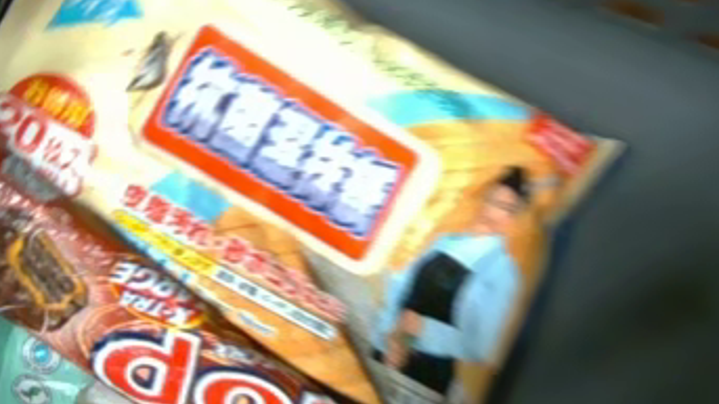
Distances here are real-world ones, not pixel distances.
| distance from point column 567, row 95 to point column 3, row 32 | 20.5 cm |
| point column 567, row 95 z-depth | 27.3 cm |
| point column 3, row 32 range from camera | 21.5 cm |
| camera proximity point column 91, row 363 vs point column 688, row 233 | point column 91, row 363 |
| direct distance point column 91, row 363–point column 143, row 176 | 6.2 cm |
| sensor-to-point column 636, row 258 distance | 27.5 cm |
